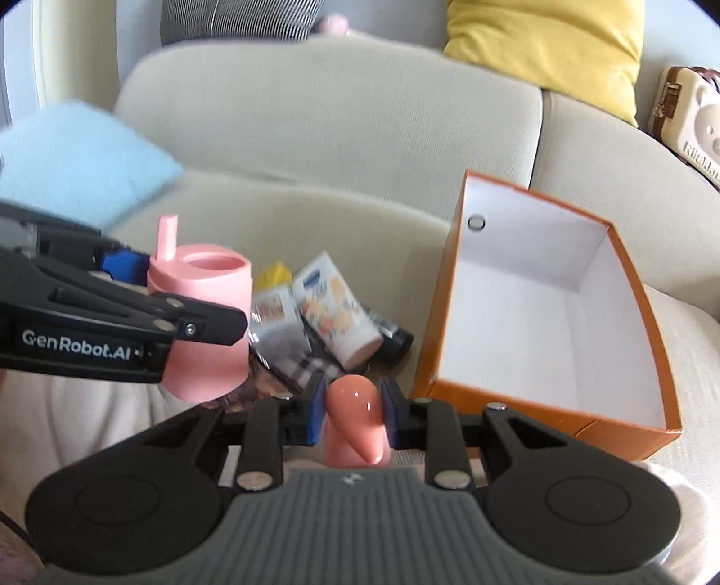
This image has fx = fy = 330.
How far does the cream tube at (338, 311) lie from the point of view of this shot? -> approximately 0.292 meters
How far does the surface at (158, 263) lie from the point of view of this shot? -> approximately 0.134 meters
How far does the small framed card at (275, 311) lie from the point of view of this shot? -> approximately 0.271 meters
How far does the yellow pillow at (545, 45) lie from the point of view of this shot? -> approximately 0.410 meters
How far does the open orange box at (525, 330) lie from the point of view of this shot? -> approximately 0.355 meters
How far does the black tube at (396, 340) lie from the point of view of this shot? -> approximately 0.297 meters
